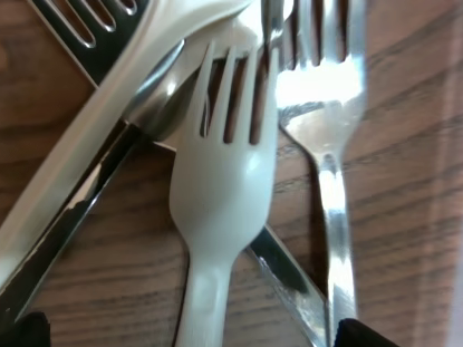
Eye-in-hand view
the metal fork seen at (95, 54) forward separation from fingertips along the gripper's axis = 33 millimeters.
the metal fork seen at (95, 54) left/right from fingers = 26 millimeters to the left.
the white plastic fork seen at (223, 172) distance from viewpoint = 92 millimeters.
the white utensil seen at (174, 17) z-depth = 91 millimeters.
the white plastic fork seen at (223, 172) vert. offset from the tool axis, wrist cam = 39 millimeters up.
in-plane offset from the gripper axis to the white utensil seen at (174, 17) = 4 millimeters to the left, 74 millimeters up.
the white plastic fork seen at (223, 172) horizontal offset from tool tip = 8 millimeters to the right.
